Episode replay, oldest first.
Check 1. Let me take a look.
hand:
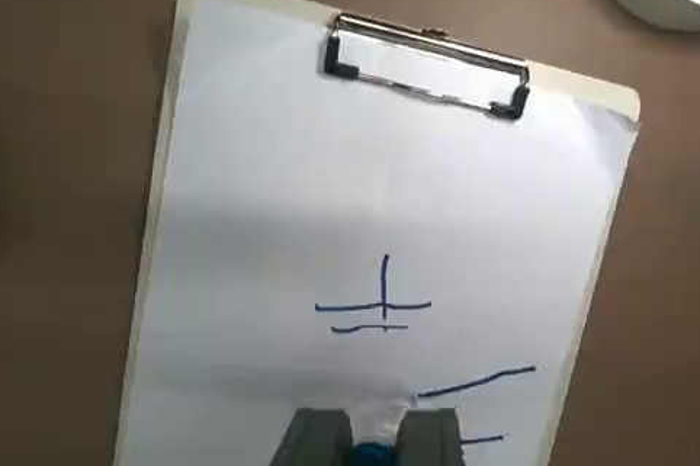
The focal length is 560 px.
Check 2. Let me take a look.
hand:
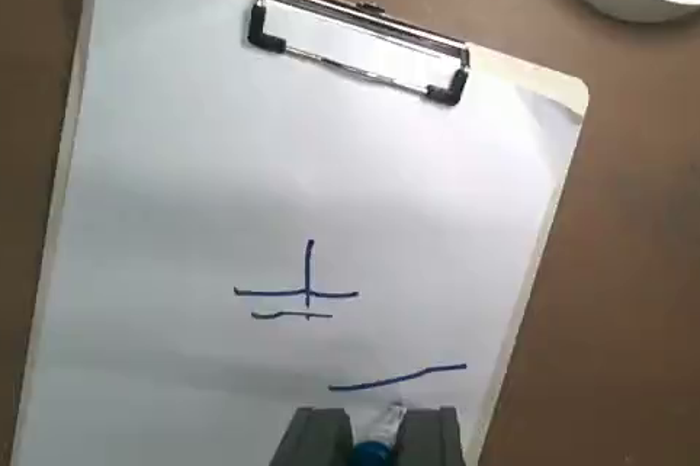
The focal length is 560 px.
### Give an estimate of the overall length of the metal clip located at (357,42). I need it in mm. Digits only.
95

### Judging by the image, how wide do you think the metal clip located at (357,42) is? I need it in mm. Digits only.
31

